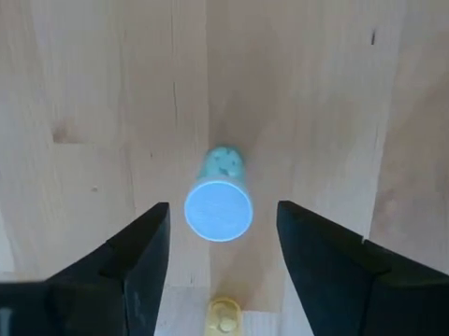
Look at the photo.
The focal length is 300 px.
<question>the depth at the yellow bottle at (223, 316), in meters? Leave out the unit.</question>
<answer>0.195</answer>
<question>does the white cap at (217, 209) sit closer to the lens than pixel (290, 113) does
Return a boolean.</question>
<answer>true</answer>
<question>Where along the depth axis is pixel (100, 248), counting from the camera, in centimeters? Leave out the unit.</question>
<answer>6.9</answer>
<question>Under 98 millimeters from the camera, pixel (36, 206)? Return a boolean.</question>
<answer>false</answer>
